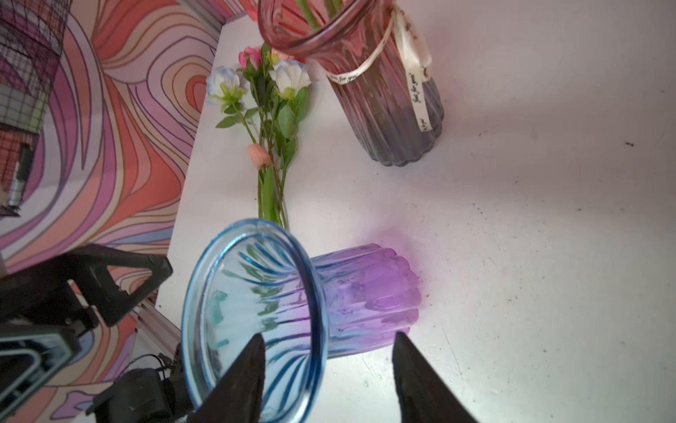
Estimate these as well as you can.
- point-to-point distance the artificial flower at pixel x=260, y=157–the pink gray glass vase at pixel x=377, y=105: 25.3 cm
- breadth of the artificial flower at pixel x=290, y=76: 5.5 cm
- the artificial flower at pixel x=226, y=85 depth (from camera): 49.9 cm
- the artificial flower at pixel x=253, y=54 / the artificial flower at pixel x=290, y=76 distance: 15.8 cm
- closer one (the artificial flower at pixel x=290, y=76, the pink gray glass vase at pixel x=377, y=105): The pink gray glass vase
